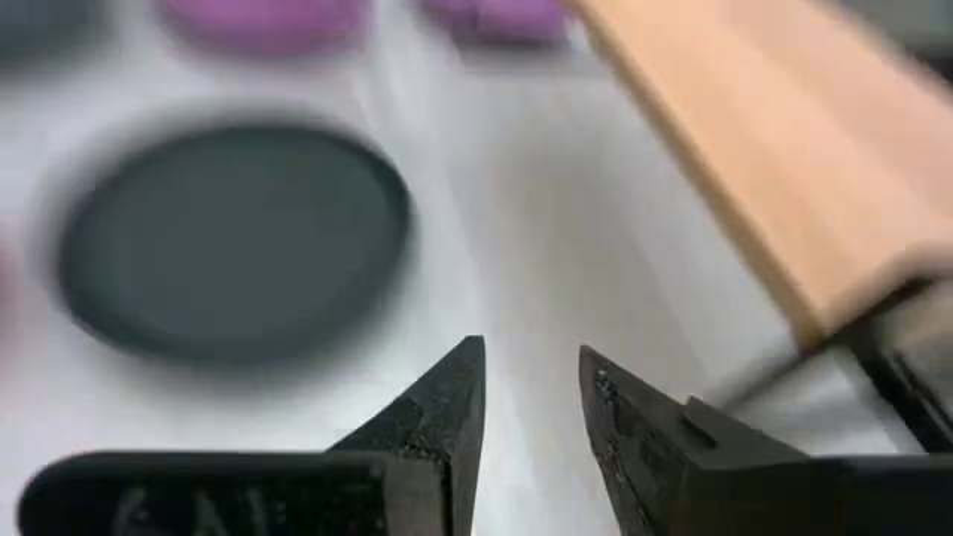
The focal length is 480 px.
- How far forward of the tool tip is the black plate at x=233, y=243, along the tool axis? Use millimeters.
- About 160 mm
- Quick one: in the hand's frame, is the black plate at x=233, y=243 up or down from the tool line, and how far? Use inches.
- 0.9 in down
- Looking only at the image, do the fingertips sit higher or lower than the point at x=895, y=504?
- Higher
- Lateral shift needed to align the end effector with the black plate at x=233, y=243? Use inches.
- 5.8 in left
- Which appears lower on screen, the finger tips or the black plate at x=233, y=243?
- The finger tips
